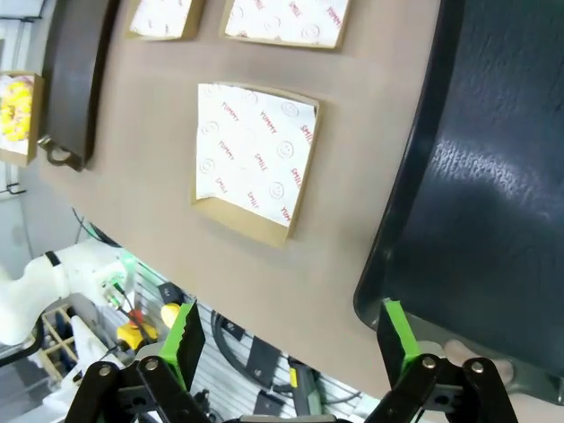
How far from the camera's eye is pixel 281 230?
1.122ft

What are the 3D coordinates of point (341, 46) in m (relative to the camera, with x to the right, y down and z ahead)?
(0.055, -0.155, 0.275)

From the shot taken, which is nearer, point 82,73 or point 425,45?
point 425,45

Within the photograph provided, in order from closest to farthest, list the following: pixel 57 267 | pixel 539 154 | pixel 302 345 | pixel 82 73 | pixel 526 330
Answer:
1. pixel 539 154
2. pixel 526 330
3. pixel 302 345
4. pixel 82 73
5. pixel 57 267

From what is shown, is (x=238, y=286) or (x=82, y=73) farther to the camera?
(x=82, y=73)

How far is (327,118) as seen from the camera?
298mm

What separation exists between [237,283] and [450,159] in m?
0.28

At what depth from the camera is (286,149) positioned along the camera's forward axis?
1.063 feet

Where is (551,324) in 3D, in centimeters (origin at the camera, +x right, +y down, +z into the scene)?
(25.5, 10.5, 21.6)

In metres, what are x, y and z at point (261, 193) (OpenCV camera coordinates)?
(-0.022, -0.020, 0.349)

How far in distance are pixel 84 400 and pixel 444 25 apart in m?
0.30

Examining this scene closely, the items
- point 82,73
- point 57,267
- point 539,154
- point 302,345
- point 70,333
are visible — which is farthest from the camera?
point 70,333

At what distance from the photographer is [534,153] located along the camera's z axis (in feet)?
0.68

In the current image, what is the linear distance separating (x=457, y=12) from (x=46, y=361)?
3.34 metres

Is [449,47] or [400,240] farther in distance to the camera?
[400,240]

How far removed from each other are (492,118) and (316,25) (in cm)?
18.1

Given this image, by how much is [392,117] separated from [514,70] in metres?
0.12

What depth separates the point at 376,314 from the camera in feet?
0.94

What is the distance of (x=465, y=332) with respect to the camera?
26.3cm

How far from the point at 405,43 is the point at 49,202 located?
3.24m

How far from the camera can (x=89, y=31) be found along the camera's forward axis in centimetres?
46.0

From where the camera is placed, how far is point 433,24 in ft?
0.75

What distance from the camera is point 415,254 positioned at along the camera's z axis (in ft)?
0.90
